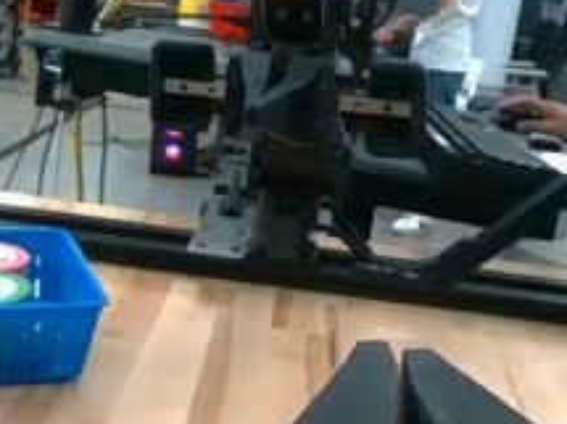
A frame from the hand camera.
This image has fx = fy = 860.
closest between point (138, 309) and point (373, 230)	Point (138, 309)
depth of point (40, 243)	63.9 cm
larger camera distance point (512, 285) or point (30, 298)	Point (512, 285)
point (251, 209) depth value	79.0 cm
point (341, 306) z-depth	70.6 cm
